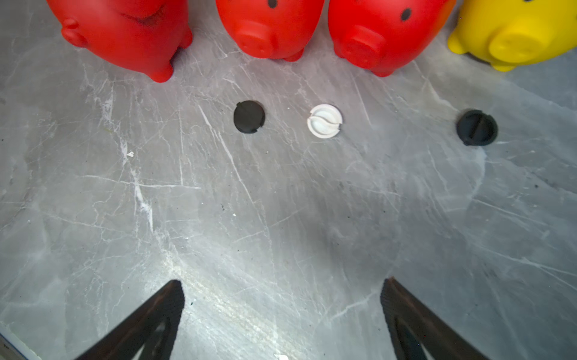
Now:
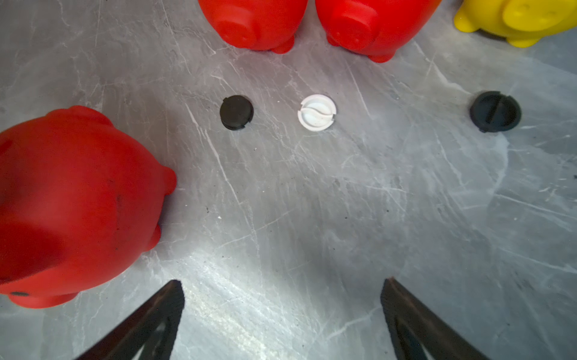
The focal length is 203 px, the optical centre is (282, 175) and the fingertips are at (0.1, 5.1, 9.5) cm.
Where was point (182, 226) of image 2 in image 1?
[199, 222]
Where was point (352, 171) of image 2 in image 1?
[354, 176]
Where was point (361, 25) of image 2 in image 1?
[370, 49]
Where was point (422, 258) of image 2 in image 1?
[411, 252]
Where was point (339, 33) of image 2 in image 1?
[350, 53]
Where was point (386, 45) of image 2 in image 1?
[389, 64]
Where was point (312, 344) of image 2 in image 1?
[318, 324]
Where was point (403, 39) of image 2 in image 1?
[404, 60]
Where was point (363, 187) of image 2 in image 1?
[363, 191]
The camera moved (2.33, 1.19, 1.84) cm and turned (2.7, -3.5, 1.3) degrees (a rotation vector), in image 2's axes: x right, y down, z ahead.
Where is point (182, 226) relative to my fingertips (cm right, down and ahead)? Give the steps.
In image 1: (199, 222)
Lens distortion: small
Without the rotation = (199, 222) rotated by (-2.7, 3.5, -1.3) degrees = (213, 233)
Disparity in x = 213 - 182 = 31 px
Pixels from centre = 213 - 282 = -69 px
Depth = (focal length * move right - pixels from centre * move ahead) / disparity = (203 * 2.33 - (-69) * 1.84) / 31 = (472.99 - (-126.96)) / 31 = 599.95 / 31 = 19.4 cm
Right of the camera ≈ -9.5 cm
Down from the camera ≈ 4.5 cm
Offset = (right, down, depth) - fingertips = (-9.5, 4.5, 19.4) - (0.1, 5.1, 9.5) = (-9.6, -0.6, 9.9) cm
Is that point where the fingertips would close? no
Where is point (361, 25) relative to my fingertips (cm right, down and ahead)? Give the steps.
In image 1: (370, 49)
Lens distortion: small
Without the rotation = (370, 49) rotated by (-2.7, 3.5, -1.3) degrees = (380, 57)
Disparity in y = 57 - 25 = 32 px
Pixels from centre = 57 - 175 = -118 px
Depth = (focal length * move down - pixels from centre * move ahead) / disparity = (203 * 1.19 - (-118) * 1.84) / 32 = (241.57 - (-217.12)) / 32 = 458.69 / 32 = 14.3 cm
Right of the camera ≈ 5.6 cm
Down from the camera ≈ -9.9 cm
Offset = (right, down, depth) - fingertips = (5.6, -9.9, 14.3) - (0.1, 5.1, 9.5) = (5.5, -15.0, 4.8) cm
Is that point where the fingertips would close? no
